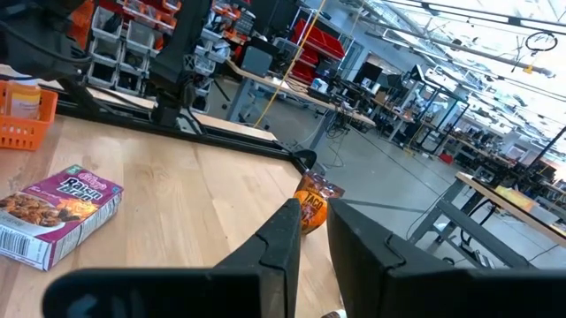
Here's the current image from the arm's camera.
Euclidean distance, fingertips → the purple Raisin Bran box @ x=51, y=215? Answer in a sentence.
The purple Raisin Bran box is located 0.311 metres from the end effector's fingertips.

